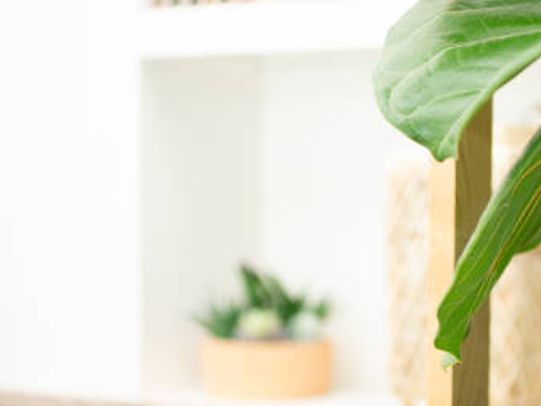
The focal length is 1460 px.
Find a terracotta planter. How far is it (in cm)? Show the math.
Position in the image: (266, 368)
Endpoints: (203, 368), (332, 368)
Span in pixels = 332 - 203 = 129 px
Actual span ≈ 17.7 cm
Distance = focal length × actual span / span in pixels = 1460 × 17.7 / 129 = 200.3 cm
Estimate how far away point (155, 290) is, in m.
2.01
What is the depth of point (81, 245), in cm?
200.6
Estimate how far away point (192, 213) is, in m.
2.10
